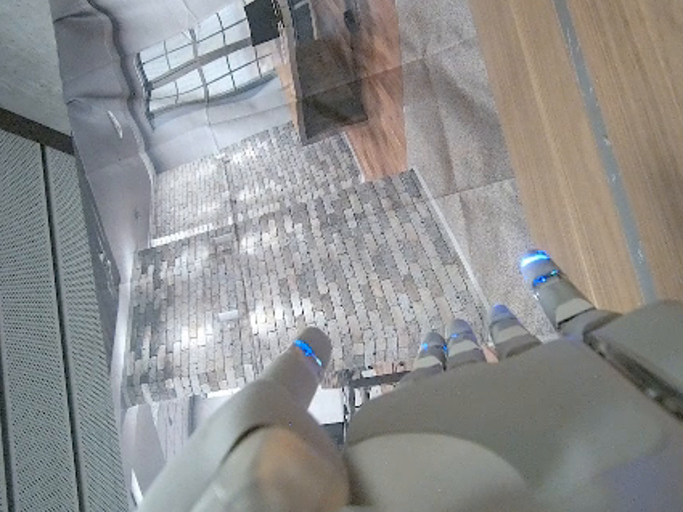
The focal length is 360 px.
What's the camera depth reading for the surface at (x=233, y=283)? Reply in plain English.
Roughly 26.7 in from the viewpoint.

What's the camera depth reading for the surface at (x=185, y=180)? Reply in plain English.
Roughly 28.8 in from the viewpoint.

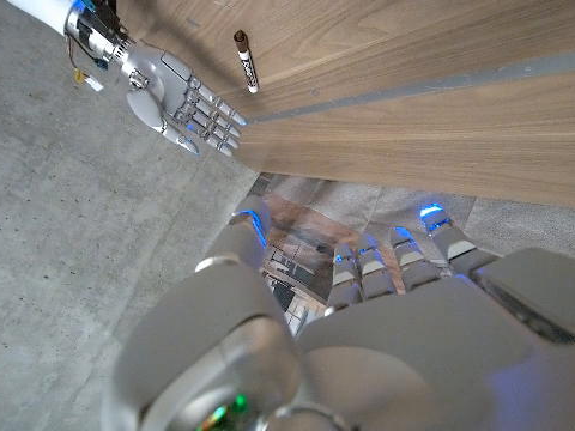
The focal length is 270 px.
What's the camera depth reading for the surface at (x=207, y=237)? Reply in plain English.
Roughly 42.0 in from the viewpoint.

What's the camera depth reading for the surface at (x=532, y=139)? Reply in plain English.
Roughly 12.6 in from the viewpoint.

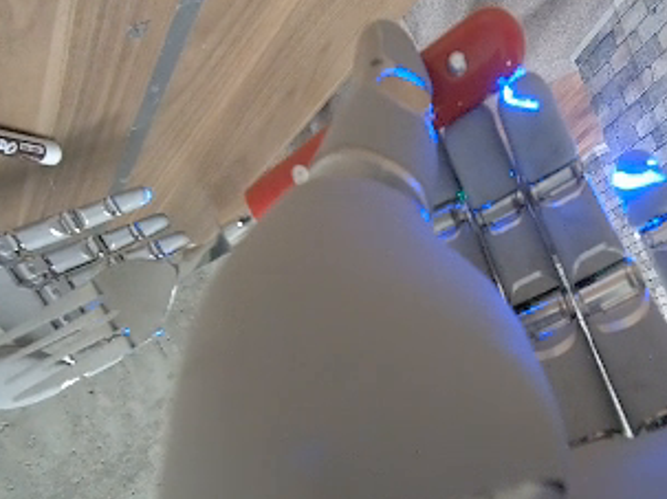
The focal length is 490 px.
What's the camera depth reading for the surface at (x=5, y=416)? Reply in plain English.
Roughly 34.1 in from the viewpoint.

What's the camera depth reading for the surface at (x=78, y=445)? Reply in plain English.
Roughly 34.8 in from the viewpoint.

